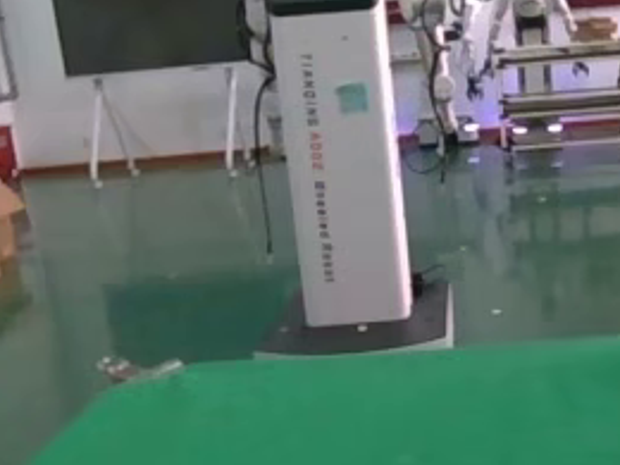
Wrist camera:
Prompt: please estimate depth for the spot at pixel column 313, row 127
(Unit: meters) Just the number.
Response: 2.79

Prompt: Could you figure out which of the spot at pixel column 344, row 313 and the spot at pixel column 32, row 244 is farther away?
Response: spot at pixel column 32, row 244

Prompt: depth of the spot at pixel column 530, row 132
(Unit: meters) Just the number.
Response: 6.13

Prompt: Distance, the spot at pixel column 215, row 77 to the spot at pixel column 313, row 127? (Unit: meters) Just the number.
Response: 4.46

